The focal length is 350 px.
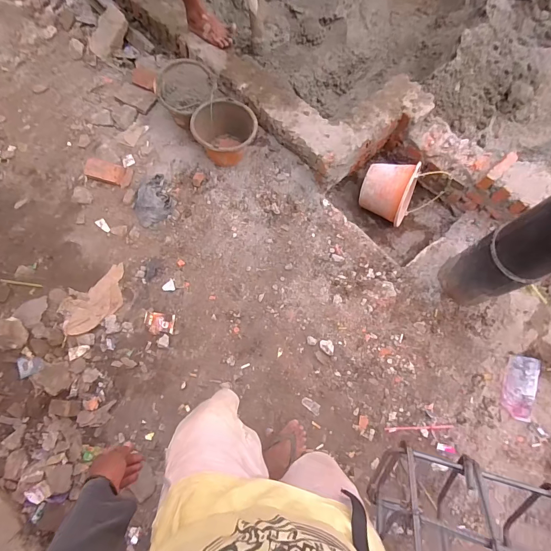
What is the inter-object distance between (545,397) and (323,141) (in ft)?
4.083

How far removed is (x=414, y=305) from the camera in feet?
4.417

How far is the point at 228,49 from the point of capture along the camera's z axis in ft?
4.718

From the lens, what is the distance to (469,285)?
1.248 meters

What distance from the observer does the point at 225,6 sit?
166.5 cm

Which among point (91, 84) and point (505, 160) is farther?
point (91, 84)

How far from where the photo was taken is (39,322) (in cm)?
124.9

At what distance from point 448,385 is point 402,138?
3.309 ft

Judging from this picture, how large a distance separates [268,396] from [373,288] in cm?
57.6

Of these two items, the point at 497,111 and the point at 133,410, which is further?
the point at 497,111

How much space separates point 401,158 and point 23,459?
188.1cm

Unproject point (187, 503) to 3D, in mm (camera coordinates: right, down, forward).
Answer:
(-124, 321, 464)

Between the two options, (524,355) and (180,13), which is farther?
(180,13)

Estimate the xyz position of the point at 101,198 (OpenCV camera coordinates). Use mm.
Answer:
(-724, -313, 1418)

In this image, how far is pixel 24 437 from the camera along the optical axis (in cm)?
113.0

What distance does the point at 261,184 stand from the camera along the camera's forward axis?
147.7 centimetres

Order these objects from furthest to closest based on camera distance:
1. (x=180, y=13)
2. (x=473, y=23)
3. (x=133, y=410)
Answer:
(x=473, y=23) → (x=180, y=13) → (x=133, y=410)

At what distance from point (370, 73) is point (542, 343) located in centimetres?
136.5

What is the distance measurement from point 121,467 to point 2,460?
2.960 ft

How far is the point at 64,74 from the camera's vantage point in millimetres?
1546

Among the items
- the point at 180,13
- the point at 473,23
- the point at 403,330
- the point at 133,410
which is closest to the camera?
the point at 133,410

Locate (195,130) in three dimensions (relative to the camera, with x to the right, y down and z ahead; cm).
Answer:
(-30.8, -55.1, 133.6)

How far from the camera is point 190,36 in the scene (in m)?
1.448
